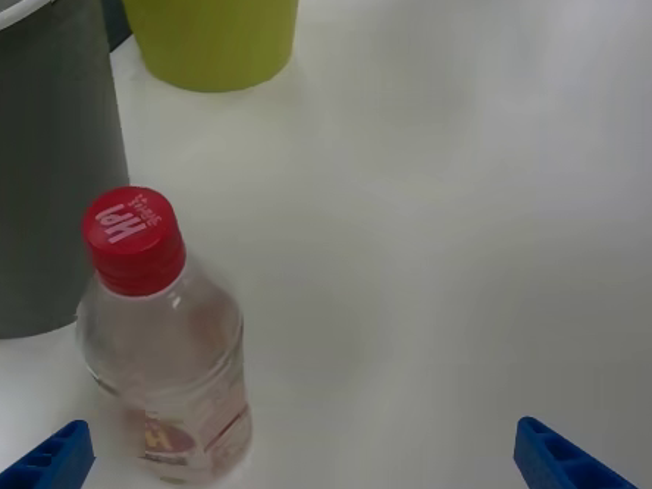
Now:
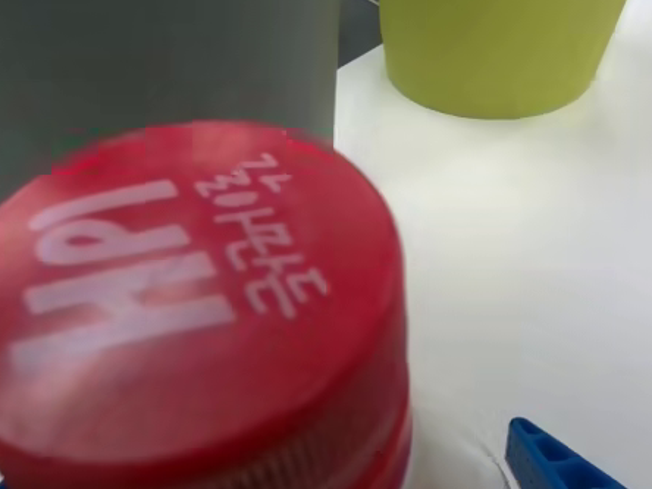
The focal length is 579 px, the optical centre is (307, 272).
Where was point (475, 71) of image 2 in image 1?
[206, 59]
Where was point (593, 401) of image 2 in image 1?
[309, 264]
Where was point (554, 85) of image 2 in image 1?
[262, 63]
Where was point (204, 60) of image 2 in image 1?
[53, 121]
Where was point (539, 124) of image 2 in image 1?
[258, 90]
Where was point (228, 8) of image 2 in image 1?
[62, 94]
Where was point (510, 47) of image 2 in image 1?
[226, 42]
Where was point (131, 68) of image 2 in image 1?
[17, 134]
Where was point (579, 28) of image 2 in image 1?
[269, 24]
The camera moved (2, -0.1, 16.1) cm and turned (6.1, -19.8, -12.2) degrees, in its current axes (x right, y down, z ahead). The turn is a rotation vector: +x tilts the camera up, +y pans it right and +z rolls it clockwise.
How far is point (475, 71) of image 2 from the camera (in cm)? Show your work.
Match in image 1: (206, 59)
Lens distortion: small
Corrected for the turn = (206, 59) rotated by (-6.1, 19.8, 12.2) degrees = (447, 130)
Shift in y = 130 - 71 = 59 px
Pixels from centre = 130 - 272 = -142 px
Depth = (focal length * move down - pixels from centre * move ahead) / shift = (579 * (-0.1) - (-142) * 16.1) / 59 = (-57.9 - (-2286.2)) / 59 = 2228.3 / 59 = 37.8 cm
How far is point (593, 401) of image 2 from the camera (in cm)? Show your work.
Match in image 1: (309, 264)
Lens distortion: small
Corrected for the turn = (309, 264) rotated by (-6.1, 19.8, 12.2) degrees = (512, 351)
Shift in x = 512 - 593 = -81 px
Pixels from centre = 512 - 307 = 205 px
Depth = (focal length * move right - pixels from centre * move ahead) / shift = (579 * 2 - 205 * 16.1) / (-81) = (1158 - 3300.5) / (-81) = -2142.5 / (-81) = 26.5 cm
